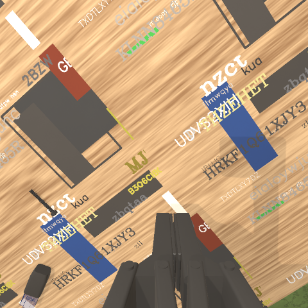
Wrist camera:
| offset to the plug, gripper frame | 106 millimeters to the left, 66 millimeters down and 21 millimeters forward |
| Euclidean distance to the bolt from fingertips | 99 millimeters |
